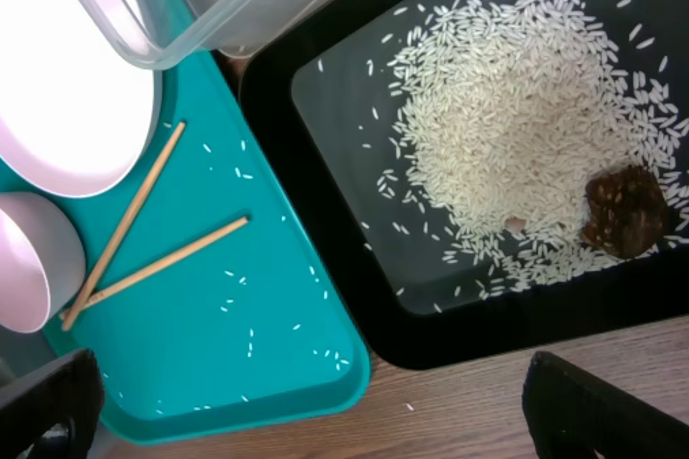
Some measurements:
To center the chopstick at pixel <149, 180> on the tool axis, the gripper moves 4.5 inches left and 1.5 inches down.
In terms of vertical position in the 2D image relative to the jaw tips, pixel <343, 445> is further down.
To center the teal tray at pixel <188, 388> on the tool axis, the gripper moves 4.2 inches left and 8.7 inches down.
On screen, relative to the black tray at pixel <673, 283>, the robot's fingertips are lower.
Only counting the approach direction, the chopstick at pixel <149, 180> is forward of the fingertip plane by 8.6 inches.
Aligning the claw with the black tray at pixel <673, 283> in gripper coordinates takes 6.8 inches right and 1.8 inches down.
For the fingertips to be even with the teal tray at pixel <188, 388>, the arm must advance 8.1 inches.
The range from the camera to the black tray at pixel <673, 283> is 8.2 inches.
